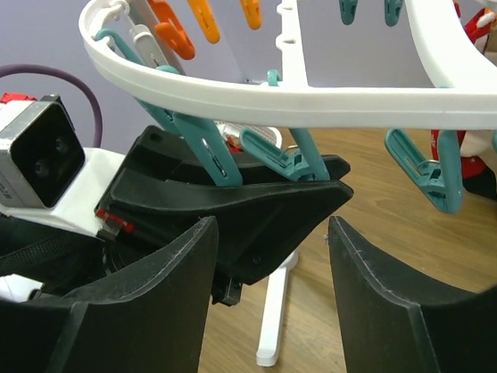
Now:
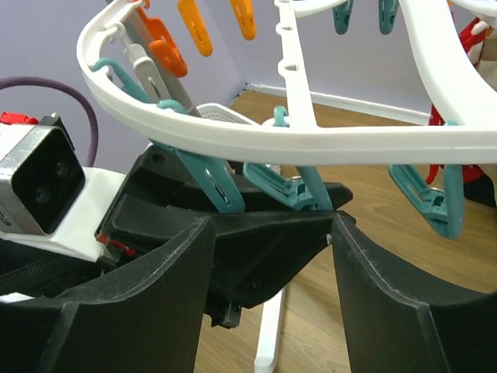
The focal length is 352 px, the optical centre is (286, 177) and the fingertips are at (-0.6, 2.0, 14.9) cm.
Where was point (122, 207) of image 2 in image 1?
[121, 179]
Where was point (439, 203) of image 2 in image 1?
[437, 176]
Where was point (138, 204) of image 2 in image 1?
[137, 177]
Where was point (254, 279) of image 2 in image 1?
[254, 255]
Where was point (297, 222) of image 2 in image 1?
[294, 192]
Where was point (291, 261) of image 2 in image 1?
[290, 235]
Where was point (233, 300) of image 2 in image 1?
[233, 276]
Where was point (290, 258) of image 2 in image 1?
[289, 232]
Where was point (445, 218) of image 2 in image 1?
[443, 190]
